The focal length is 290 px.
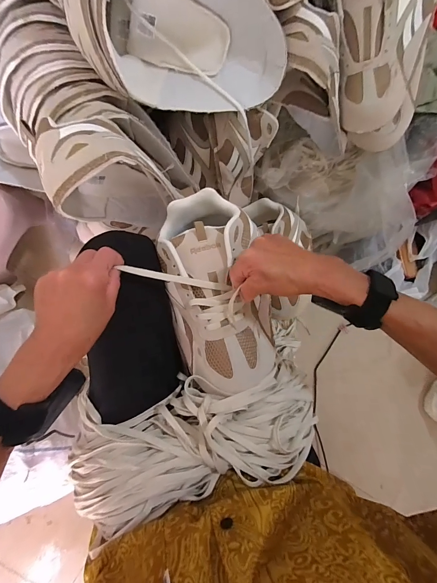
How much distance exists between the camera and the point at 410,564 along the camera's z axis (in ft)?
0.777

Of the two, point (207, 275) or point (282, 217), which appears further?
point (282, 217)

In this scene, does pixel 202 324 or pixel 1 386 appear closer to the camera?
pixel 1 386

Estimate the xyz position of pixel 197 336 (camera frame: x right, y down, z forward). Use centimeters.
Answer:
(-2.6, 5.5, 35.7)

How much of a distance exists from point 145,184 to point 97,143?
0.484 ft

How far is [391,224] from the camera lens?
0.547 meters

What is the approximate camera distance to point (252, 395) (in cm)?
34.8

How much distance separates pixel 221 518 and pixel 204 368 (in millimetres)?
148

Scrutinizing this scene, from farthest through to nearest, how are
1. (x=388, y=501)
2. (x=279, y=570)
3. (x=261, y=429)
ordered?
(x=388, y=501), (x=261, y=429), (x=279, y=570)

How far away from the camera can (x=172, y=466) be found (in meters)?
0.326

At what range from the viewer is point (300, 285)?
0.290 metres

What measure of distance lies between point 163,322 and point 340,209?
1.498 ft

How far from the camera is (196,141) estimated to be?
0.504 meters

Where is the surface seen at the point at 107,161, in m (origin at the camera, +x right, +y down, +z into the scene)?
(-0.123, -0.144, 0.324)

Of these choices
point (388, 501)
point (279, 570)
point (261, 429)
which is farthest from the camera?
point (388, 501)

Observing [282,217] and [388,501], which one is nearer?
[282,217]

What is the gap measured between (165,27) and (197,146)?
158 millimetres

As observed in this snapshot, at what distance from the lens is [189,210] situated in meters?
0.388

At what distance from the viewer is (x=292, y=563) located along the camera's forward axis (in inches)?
9.31

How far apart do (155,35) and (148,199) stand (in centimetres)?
22.0

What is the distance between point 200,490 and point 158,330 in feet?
0.638

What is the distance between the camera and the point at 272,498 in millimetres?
314

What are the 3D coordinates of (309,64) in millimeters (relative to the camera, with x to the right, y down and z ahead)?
(129, -321, 413)
